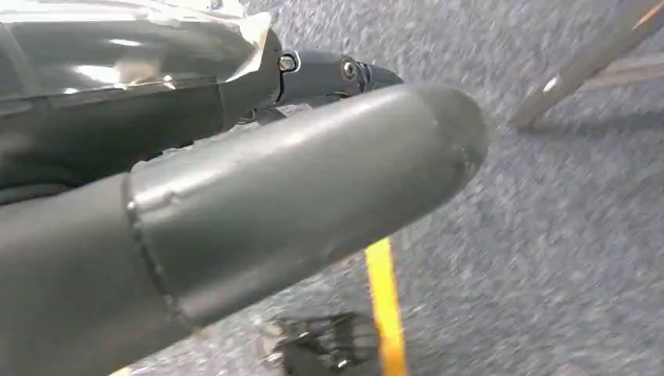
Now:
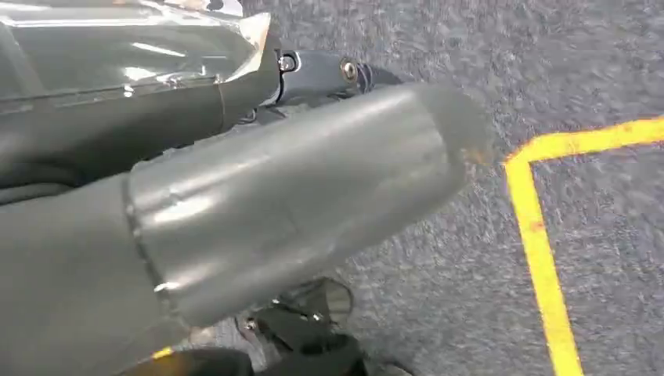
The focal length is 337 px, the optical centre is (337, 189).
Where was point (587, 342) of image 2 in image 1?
out of view
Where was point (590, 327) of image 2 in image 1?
out of view
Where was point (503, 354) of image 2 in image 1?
out of view
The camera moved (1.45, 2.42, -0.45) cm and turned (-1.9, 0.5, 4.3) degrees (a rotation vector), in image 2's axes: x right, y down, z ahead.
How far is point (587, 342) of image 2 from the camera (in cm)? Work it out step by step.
Same point in image 1: out of view, so can't triangulate
Depth by eye ≈ 39.5 cm
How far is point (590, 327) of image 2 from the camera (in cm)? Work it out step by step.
Same point in image 1: out of view, so can't triangulate
Depth by eye ≈ 39.5 cm
